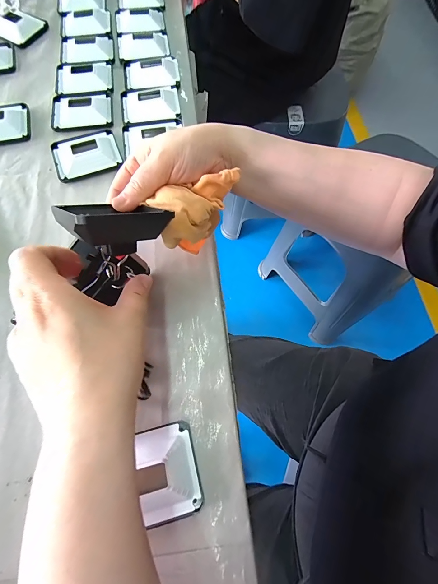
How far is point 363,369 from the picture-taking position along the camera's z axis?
0.42 meters

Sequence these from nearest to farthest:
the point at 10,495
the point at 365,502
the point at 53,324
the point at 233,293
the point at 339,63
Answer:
the point at 53,324, the point at 365,502, the point at 10,495, the point at 233,293, the point at 339,63

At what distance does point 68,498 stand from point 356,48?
5.933 ft

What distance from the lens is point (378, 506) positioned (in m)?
0.19

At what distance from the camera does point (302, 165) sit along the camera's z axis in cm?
25.3

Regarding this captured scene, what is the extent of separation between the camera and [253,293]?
3.658 feet

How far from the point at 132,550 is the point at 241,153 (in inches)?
10.71

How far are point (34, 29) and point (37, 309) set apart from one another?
564mm

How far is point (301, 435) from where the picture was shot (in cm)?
42.8

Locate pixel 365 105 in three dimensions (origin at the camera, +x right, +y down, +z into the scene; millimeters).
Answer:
(835, -1065, 1623)

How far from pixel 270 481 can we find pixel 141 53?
104.3 cm

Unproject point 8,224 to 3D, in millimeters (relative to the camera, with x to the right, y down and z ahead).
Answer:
(-241, -78, 325)

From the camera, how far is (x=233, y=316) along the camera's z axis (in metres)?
1.09

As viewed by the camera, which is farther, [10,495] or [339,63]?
[339,63]

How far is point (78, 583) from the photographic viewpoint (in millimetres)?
110

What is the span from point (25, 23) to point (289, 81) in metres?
0.53

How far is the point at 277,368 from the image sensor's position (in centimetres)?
44.3

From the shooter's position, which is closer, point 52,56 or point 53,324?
point 53,324

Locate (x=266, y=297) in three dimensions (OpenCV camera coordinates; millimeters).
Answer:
(186, 22, 1116)

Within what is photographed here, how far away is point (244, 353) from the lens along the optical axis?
486mm

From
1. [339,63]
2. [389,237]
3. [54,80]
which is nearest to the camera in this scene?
[389,237]

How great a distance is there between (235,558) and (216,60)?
0.87 m

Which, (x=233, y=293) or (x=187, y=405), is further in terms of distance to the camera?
(x=233, y=293)
